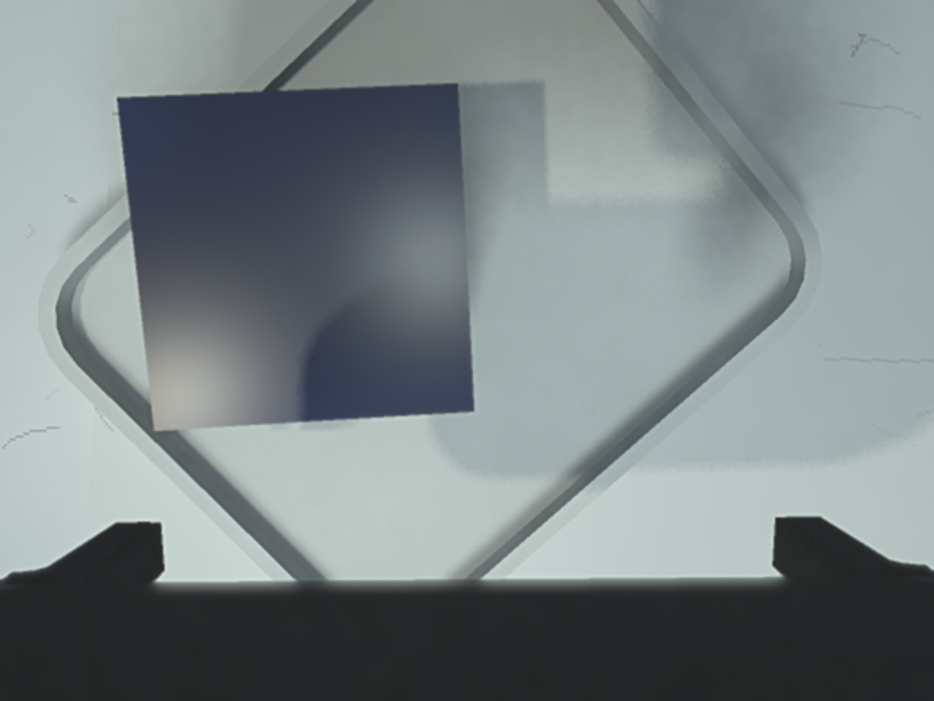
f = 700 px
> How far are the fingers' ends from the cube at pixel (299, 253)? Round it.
6 centimetres
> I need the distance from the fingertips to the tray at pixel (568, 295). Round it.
8 centimetres
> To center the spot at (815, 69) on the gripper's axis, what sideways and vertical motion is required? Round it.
right: 9 centimetres, up: 10 centimetres
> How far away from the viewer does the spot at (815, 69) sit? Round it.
18 centimetres
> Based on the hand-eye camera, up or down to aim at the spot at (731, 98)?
up
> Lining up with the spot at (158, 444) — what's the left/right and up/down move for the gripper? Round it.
left: 8 centimetres, up: 0 centimetres
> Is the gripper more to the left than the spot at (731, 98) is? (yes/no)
yes
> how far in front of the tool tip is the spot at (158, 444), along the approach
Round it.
5 centimetres
